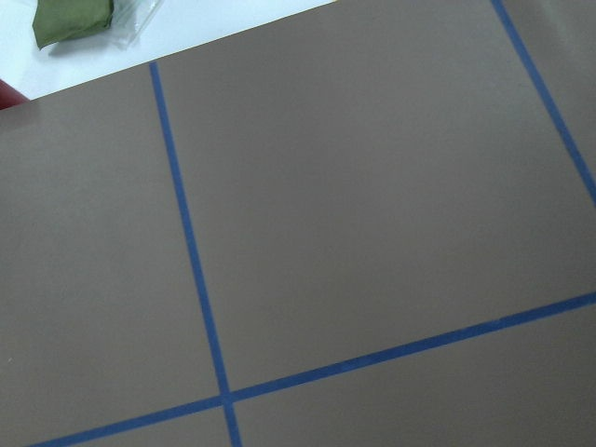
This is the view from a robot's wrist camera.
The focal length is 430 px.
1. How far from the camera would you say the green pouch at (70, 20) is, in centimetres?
64.1 centimetres
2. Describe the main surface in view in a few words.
Flat grey-brown surface with blue lines
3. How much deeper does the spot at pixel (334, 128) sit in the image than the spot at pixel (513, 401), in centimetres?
8.3 centimetres
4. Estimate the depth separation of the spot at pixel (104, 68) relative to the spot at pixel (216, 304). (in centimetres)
20.1 centimetres
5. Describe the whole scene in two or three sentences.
A flat grey-brown surface marked with straight blue lines that form a grid fills most of the view. Beyond its edge at the top left is a white area with a dark green item and some clear plastic on it. A bit of something red shows at the left edge.
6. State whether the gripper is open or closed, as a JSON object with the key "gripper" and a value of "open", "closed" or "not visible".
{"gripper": "not visible"}
